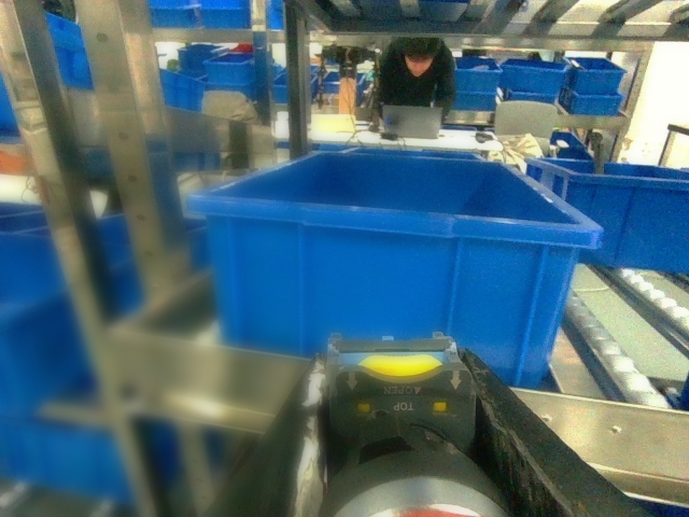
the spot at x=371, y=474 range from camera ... 6.8 cm
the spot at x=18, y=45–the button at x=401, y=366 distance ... 56.7 cm
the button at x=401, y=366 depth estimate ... 8.4 cm
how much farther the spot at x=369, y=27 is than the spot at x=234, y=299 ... 55.8 cm
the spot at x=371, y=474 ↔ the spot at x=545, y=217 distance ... 41.2 cm
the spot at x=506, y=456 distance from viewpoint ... 7.0 cm
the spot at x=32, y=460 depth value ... 98.5 cm
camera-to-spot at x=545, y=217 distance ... 42.7 cm
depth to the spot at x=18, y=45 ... 44.6 cm
